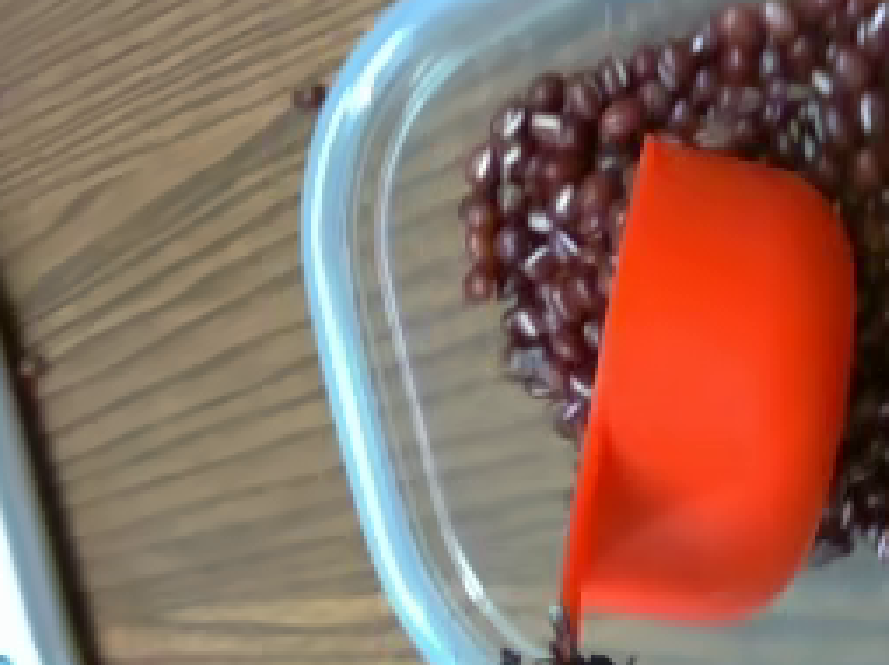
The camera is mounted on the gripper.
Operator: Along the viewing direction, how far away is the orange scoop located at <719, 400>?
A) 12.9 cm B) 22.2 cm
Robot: A
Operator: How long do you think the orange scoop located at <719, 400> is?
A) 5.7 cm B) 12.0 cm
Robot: A
